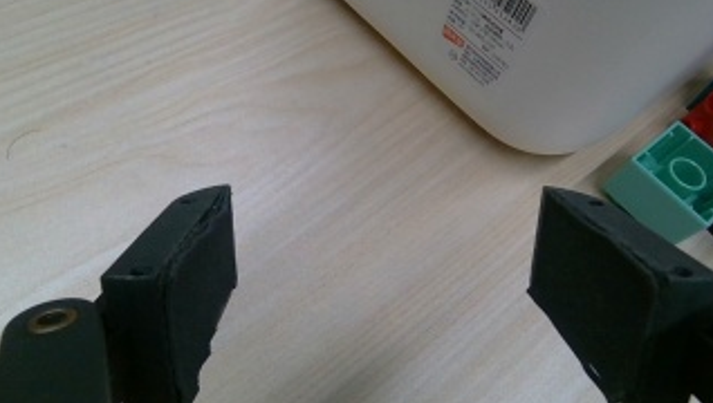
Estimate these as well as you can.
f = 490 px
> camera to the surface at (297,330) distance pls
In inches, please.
6
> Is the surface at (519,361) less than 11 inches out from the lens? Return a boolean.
true
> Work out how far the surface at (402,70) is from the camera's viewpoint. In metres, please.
0.20
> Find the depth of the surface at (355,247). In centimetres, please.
16
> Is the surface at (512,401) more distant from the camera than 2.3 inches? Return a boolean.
true
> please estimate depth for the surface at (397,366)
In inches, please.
6
